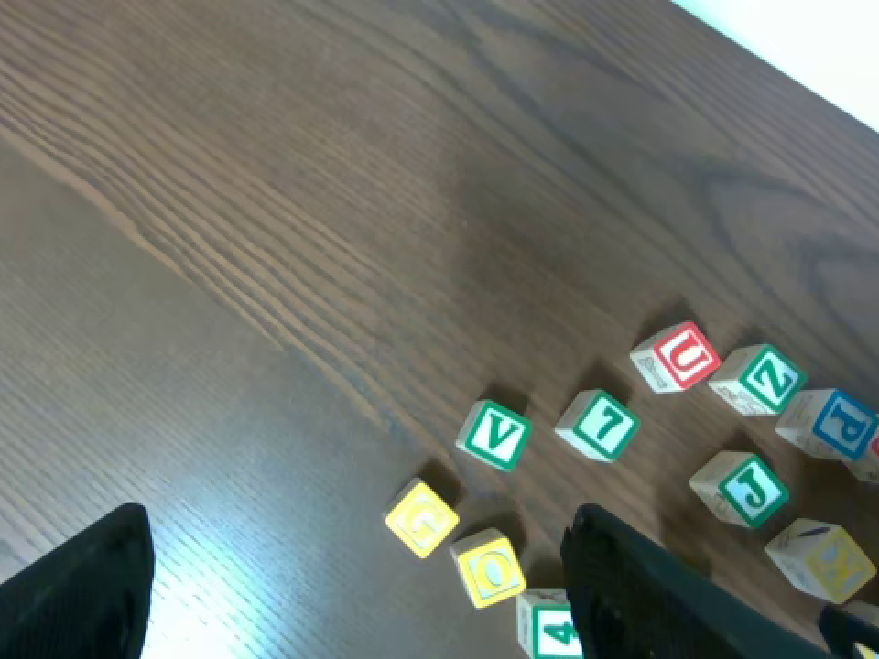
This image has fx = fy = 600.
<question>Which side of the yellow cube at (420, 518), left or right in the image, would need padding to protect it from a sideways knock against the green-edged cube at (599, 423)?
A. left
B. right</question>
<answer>B</answer>
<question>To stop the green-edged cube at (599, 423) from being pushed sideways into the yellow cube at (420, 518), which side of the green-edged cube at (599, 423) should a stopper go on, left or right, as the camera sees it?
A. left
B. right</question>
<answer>A</answer>
